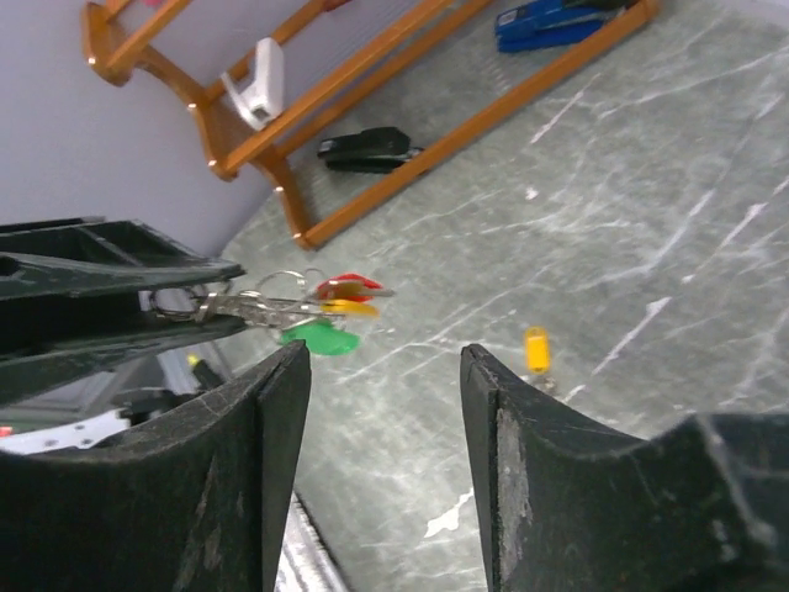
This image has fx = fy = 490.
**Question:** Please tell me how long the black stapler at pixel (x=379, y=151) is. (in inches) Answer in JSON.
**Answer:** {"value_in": 5.6}

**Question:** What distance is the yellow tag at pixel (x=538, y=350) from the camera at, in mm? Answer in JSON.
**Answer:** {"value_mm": 485}

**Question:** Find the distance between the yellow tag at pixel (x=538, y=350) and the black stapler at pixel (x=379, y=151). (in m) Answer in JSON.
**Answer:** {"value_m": 0.298}

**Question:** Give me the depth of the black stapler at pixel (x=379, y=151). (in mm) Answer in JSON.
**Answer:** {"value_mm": 584}

